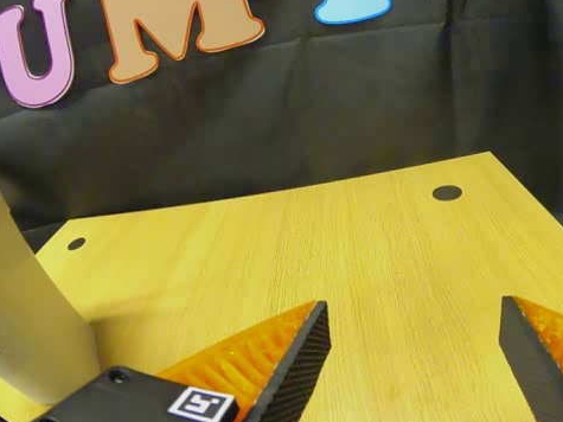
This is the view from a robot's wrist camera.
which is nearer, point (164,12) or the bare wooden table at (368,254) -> bare wooden table at (368,254)
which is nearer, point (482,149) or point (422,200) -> point (422,200)
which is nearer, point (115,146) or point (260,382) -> point (260,382)
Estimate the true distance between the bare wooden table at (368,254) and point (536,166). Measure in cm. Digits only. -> 69.3
